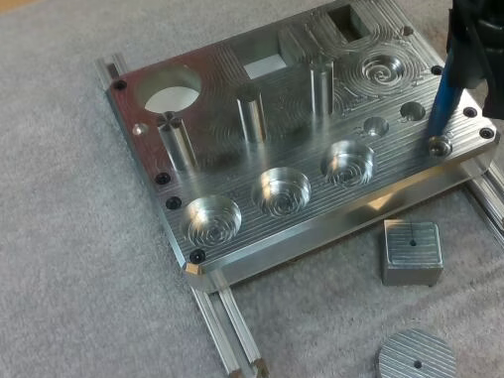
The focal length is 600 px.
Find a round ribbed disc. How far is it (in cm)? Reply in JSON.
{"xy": [415, 359], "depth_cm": 38.6}
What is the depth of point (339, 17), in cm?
50.2
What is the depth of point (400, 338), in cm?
39.4
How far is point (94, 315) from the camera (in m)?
0.431
